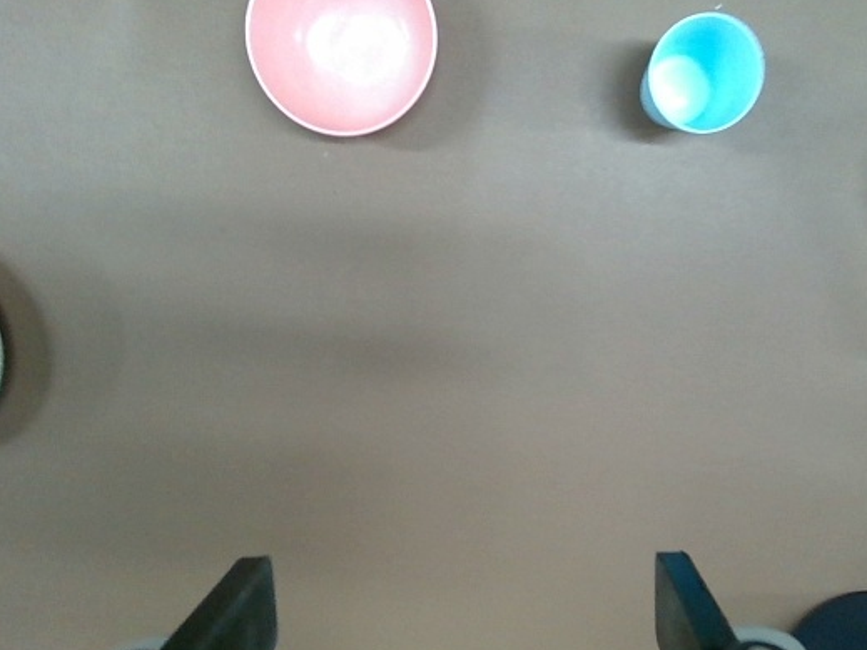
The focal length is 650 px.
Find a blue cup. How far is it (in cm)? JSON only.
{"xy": [700, 86], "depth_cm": 50.1}
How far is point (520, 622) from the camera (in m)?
0.613
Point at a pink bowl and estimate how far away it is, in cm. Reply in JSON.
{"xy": [341, 19], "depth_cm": 48.8}
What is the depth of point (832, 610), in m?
0.597
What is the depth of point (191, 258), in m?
0.541
